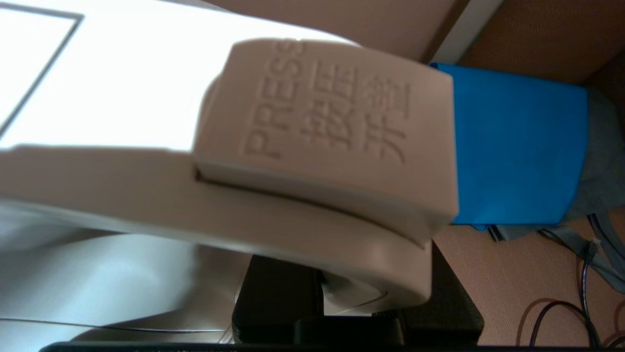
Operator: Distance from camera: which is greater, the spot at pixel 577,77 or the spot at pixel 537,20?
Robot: the spot at pixel 577,77
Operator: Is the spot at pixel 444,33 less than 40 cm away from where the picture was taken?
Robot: nope
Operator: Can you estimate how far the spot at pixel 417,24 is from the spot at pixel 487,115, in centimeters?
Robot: 18.1 cm
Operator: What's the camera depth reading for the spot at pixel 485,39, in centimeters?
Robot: 50.3 cm
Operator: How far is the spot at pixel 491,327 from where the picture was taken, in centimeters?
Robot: 48.8 cm
